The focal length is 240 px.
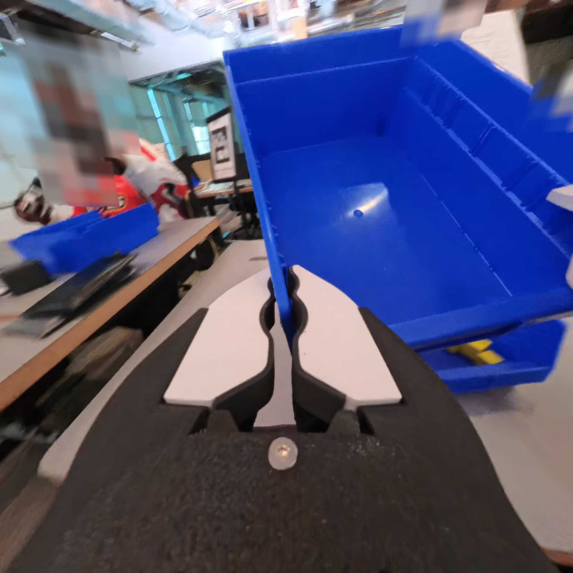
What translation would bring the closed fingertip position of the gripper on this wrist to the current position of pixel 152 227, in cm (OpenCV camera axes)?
(-43.1, -18.1, 63.3)

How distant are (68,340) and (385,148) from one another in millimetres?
546

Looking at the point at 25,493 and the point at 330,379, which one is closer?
the point at 330,379

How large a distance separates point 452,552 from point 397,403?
27 mm

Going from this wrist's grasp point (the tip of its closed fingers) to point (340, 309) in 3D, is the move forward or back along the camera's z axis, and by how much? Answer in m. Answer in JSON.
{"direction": "back", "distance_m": 0.050}

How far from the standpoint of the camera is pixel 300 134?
0.965 ft

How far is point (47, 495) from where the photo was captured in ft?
3.085

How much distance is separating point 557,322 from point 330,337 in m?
0.335

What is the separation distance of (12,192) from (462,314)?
5780 mm

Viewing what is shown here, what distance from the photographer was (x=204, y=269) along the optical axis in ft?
4.920

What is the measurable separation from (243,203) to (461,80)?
2.753m

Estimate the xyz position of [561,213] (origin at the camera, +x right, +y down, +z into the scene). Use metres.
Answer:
(0.188, -0.050, 0.165)

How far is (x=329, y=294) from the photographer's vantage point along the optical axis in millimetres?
102

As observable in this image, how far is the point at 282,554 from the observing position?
0.037 meters

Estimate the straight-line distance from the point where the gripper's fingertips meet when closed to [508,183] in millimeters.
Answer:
200

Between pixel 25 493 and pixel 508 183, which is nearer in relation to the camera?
pixel 508 183

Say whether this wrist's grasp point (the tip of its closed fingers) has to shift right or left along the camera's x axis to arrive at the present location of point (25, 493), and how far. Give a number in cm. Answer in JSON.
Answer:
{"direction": "left", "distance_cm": 104.1}

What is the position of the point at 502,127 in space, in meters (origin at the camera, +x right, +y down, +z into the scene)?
(0.171, -0.125, 0.190)

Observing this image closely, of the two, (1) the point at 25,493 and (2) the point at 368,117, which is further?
(1) the point at 25,493

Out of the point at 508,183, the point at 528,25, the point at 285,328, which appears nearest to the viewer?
the point at 285,328

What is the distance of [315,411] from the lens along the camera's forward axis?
0.236 feet

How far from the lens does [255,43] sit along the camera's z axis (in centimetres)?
437.5

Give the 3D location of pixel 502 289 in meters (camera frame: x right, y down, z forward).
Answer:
(0.183, 0.002, 0.204)

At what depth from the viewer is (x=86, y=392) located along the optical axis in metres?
1.347

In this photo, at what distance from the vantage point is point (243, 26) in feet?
13.802

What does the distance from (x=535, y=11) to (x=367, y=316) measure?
7.922 meters

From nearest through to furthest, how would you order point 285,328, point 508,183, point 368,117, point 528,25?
point 285,328, point 508,183, point 368,117, point 528,25
